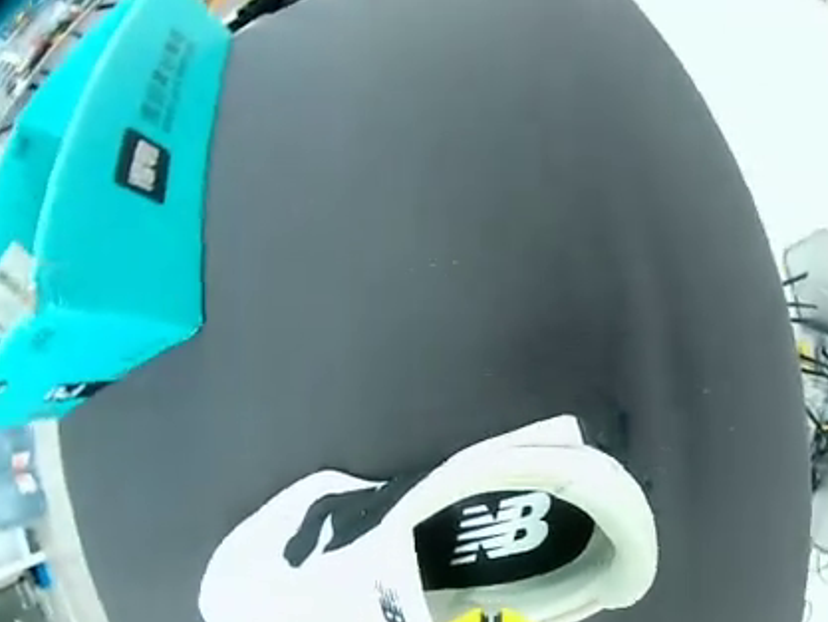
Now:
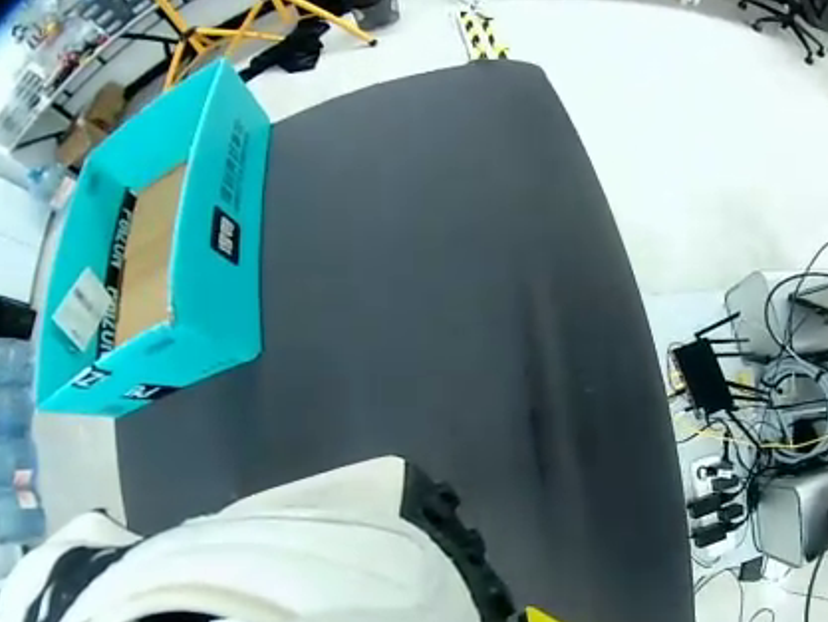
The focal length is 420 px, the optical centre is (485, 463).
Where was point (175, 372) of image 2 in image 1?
[88, 366]
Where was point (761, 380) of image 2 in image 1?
[822, 352]
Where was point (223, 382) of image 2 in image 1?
[159, 369]
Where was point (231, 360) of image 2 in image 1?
[161, 340]
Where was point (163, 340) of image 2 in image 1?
[41, 333]
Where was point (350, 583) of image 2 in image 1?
moved
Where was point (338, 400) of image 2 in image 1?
[309, 392]
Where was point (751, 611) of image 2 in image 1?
hidden
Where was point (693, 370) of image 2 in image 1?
hidden
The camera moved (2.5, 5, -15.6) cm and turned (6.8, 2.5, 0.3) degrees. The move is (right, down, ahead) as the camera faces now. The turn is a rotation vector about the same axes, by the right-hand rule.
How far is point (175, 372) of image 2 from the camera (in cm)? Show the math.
Same point in image 1: (88, 366)
Lens distortion: too large to triangulate
Estimated depth ≈ 35.5 cm
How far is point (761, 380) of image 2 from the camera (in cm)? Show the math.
Same point in image 1: (822, 352)
Lens distortion: too large to triangulate
Estimated depth ≈ 97.1 cm
